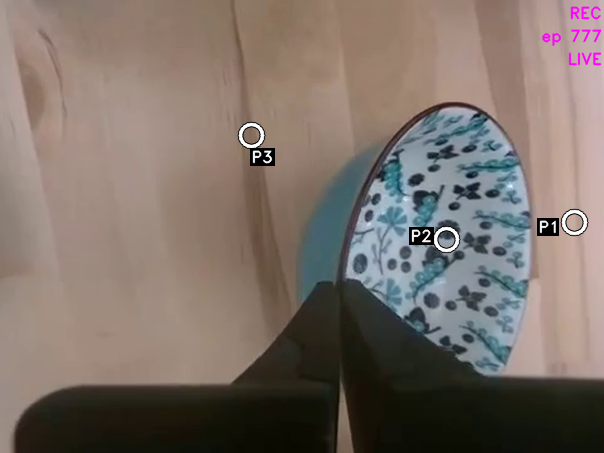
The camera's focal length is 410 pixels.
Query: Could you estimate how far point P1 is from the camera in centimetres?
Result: 21.7
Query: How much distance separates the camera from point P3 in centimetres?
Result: 18.4
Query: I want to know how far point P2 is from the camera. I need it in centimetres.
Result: 18.0
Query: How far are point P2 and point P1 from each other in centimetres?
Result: 9.0
